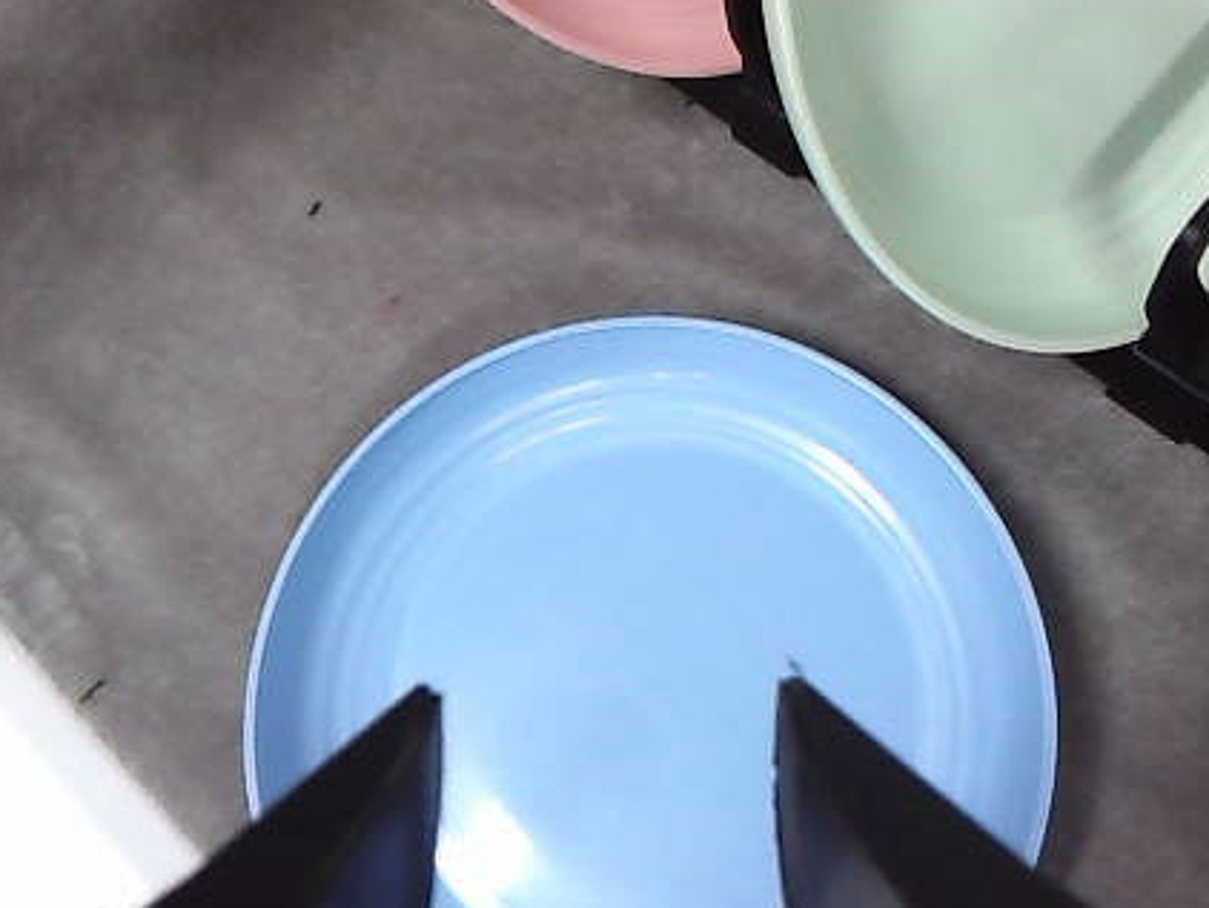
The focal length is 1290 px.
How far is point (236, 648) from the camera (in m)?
0.36
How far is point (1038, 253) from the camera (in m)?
0.33
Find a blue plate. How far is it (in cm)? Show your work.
Position in the image: (651, 565)
Opposite edges: (244, 711), (1055, 711)
Size in pixels = 1055 - 244 = 811 px
Actual size ≈ 20.2 cm
Depth = focal length · actual size / size in pixels = 1290 · 20.2 / 811 = 32.1 cm
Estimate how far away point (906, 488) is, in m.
0.33
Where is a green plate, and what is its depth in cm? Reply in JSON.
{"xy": [1067, 21], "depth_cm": 32.5}
